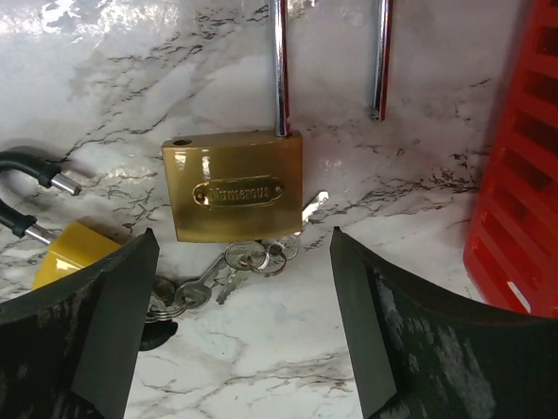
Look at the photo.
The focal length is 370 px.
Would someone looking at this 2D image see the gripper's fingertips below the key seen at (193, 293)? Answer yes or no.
No.

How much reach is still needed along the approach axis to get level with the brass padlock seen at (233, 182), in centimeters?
2.1 centimeters.

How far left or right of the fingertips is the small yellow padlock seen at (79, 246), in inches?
2.8 inches to the left.

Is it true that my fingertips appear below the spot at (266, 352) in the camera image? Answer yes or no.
No.

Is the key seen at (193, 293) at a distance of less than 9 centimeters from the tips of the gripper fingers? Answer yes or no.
Yes.

